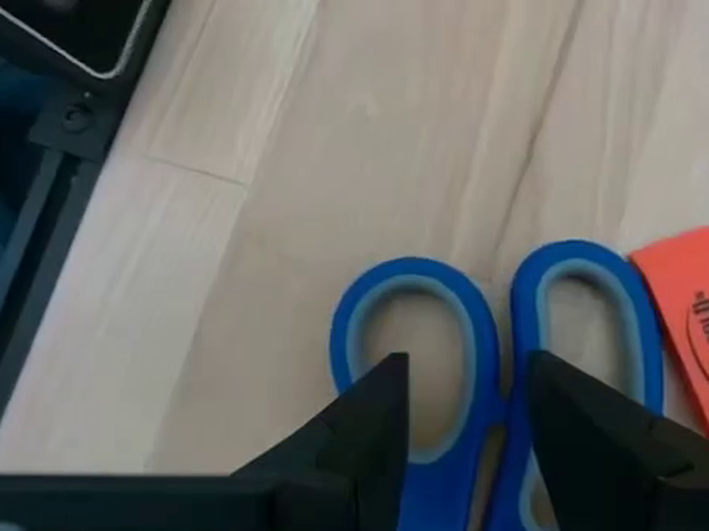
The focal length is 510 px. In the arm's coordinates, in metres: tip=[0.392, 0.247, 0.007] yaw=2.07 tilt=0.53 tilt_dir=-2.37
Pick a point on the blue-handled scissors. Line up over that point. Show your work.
Blue-handled scissors: at (482, 364)
Going straight down, the gripper lands at: (467, 369)
Offset right in the image: about 0.003 m
Offset up in the image: about 0.002 m
Image right, in the arm's axes = (cos(yaw), sin(yaw)) = (cos(2.07), sin(2.07)) = (-0.479, 0.878)
Image up, in the arm's axes = (-sin(yaw), cos(yaw)) = (-0.878, -0.479)
Move = offset right * image right + offset up * image up = 0.003 * (-0.479, 0.878) + 0.002 * (-0.878, -0.479) = (-0.003, 0.002) m
Target = tip + move = (0.392, 0.247) + (-0.003, 0.002) = (0.389, 0.249) m
Length of the move = sqrt((-0.003)^2 + 0.002^2) = 0.004 m
Lined up before moving (within 0.02 m)? 0.004 < 0.02, so yes
